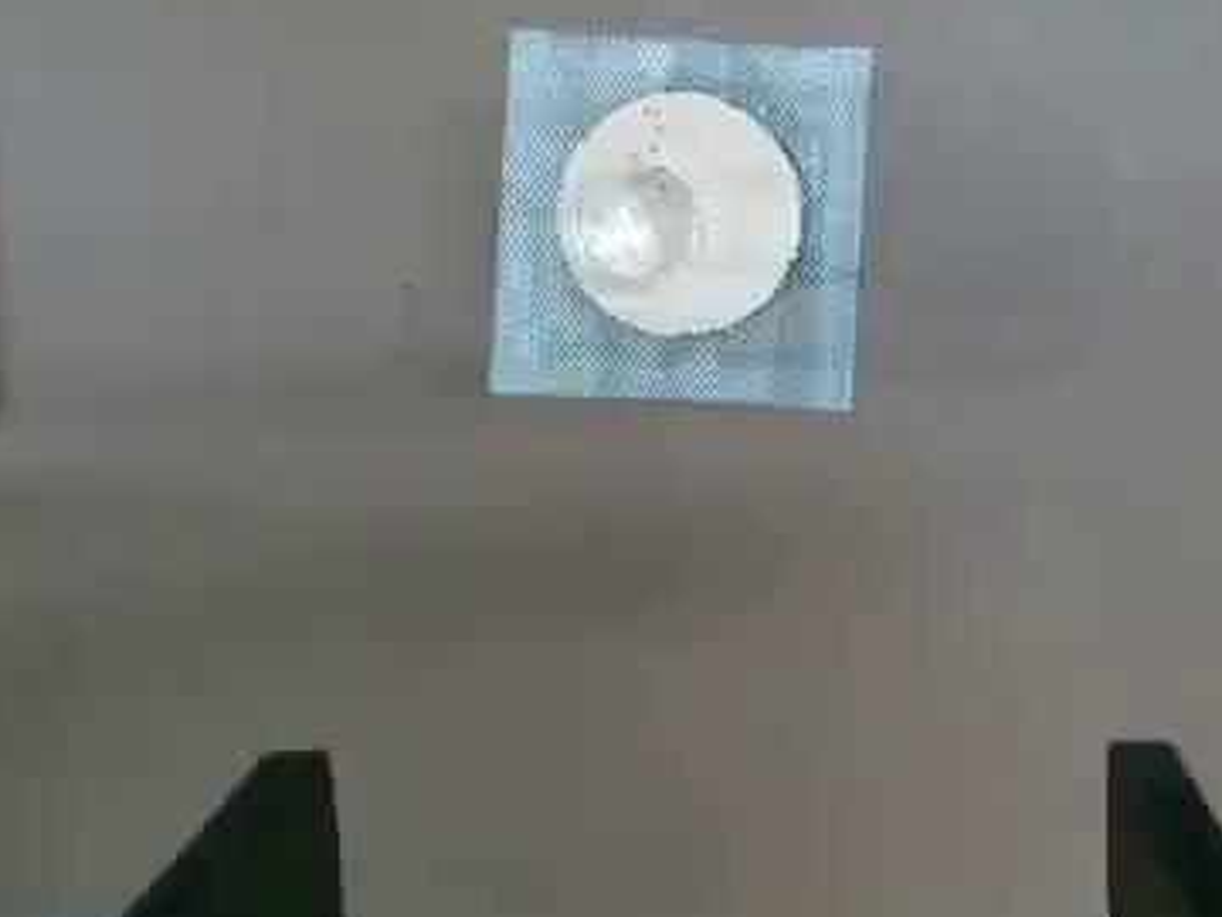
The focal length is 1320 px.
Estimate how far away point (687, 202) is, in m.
0.445
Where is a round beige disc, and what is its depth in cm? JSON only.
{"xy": [677, 219], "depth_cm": 44.4}
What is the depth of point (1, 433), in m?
0.599
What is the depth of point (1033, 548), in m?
0.583
